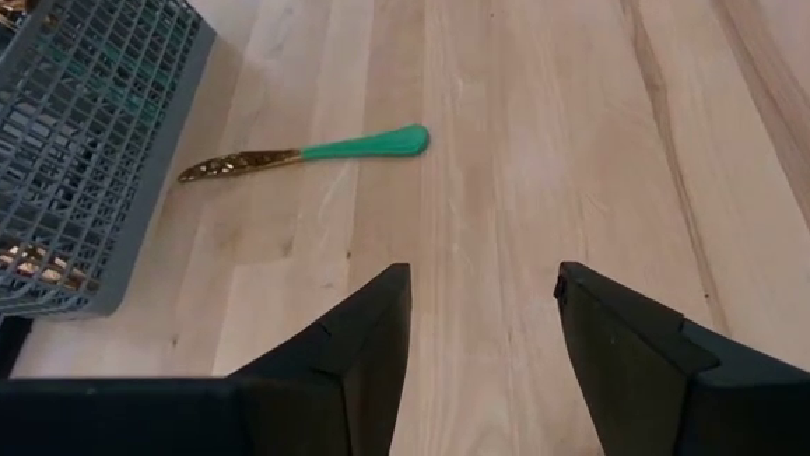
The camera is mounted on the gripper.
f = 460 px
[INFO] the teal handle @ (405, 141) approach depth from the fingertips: 20.1 cm.
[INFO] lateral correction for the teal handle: Left.
